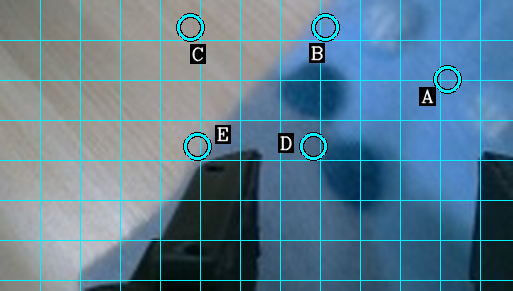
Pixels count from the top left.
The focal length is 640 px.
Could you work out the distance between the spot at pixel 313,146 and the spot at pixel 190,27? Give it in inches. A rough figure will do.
About 2 inches, straight-line.
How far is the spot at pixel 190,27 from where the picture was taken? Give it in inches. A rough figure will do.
7 inches.
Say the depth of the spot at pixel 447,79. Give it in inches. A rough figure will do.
5 inches or so.
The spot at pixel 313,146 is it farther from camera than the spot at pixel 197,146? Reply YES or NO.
NO.
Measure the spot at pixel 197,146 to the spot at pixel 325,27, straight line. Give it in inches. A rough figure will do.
About 2 inches apart.
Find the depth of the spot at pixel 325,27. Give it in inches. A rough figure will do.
About 6 inches.
